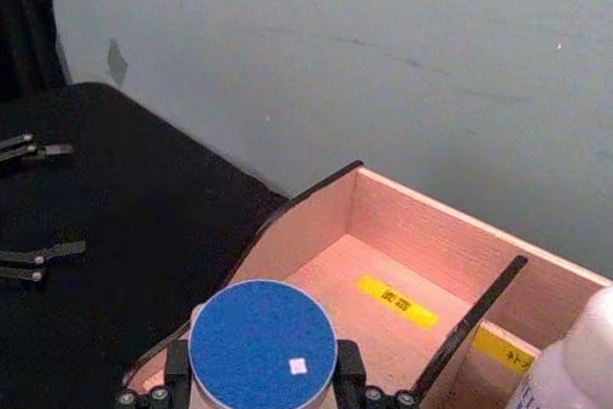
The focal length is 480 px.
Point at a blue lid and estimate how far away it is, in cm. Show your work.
Position in the image: (263, 345)
Endpoints: (188, 348), (336, 348)
Span in pixels = 336 - 188 = 148 px
Real span ~ 4.4 cm
Distance = focal length * real span / span in pixels = 480 * 4.4 / 148 = 14.3 cm
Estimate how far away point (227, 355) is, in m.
0.14
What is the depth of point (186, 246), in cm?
45.1
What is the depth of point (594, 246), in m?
0.29
